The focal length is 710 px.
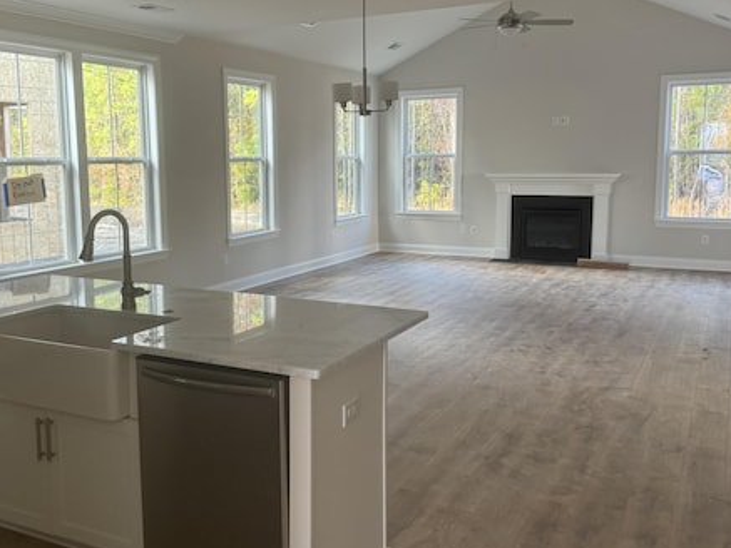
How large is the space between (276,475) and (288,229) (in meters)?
6.57

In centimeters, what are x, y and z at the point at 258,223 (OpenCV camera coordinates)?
(-124, -59, 807)

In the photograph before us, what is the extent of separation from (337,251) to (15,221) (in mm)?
5086

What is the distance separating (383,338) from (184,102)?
504cm

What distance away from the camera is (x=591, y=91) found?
9.27 metres

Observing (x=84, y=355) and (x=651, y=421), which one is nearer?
(x=84, y=355)

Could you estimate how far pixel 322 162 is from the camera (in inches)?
357

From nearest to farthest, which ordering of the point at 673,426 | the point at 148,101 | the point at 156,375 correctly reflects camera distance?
1. the point at 156,375
2. the point at 673,426
3. the point at 148,101

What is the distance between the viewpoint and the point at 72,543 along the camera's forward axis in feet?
8.49

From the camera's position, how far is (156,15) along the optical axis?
18.4 ft

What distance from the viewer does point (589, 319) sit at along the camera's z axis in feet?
21.2

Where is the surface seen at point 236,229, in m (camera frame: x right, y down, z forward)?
(-1.43, -0.49, 7.71)

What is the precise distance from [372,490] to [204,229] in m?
5.03

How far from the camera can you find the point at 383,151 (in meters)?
10.6

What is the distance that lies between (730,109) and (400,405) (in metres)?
6.68

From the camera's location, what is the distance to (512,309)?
6.86 meters

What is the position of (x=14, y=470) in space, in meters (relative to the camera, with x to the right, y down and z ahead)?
(-1.30, 0.73, 2.59)

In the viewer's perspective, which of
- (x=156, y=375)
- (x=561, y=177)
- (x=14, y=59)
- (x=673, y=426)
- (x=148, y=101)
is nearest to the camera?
(x=156, y=375)

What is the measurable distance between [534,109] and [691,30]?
2.04 metres

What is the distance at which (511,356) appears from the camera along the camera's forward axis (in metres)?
5.29

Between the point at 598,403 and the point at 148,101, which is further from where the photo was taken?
the point at 148,101

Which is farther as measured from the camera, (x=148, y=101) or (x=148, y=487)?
(x=148, y=101)

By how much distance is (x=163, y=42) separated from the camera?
20.7ft
